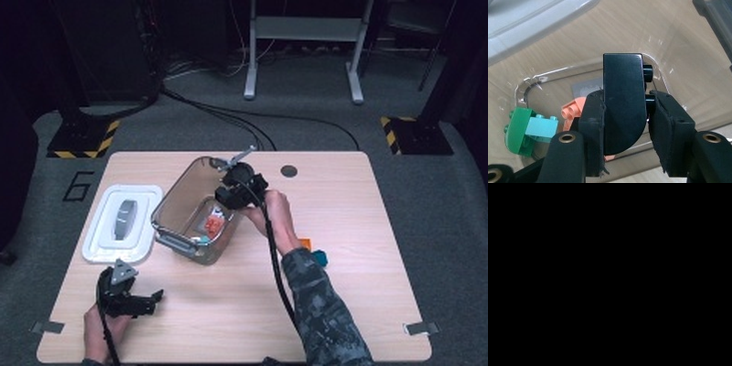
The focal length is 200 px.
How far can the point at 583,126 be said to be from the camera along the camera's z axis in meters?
0.074

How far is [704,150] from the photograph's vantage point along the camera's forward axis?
6.4 centimetres

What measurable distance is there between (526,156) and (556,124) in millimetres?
56

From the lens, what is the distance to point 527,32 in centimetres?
28.3

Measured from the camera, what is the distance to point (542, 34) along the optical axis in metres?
0.288

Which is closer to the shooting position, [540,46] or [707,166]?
[707,166]

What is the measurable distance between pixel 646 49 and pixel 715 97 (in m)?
0.113

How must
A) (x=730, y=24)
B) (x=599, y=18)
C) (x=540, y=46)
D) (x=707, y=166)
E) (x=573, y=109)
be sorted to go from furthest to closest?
(x=599, y=18)
(x=540, y=46)
(x=573, y=109)
(x=730, y=24)
(x=707, y=166)

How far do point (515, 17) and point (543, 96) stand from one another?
0.131 m

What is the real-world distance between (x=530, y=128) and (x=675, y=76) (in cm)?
19.3

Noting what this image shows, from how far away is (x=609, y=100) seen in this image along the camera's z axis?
9.2cm

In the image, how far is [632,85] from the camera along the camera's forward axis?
0.307 ft

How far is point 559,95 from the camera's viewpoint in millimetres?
256

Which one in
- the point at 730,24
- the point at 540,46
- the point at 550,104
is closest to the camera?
the point at 730,24

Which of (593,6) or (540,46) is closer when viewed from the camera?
(540,46)

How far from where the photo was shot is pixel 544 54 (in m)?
0.279

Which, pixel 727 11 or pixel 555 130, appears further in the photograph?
pixel 555 130

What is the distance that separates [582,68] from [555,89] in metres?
0.045

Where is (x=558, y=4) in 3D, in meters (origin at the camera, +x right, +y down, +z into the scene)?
(-0.080, -0.132, 0.304)

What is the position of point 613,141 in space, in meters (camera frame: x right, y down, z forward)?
(0.002, 0.022, 0.089)

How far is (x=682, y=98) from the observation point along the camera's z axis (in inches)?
10.18

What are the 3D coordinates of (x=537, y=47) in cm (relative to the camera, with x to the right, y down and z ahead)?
(-10.3, -6.3, 28.4)

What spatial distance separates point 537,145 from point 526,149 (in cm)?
1.6
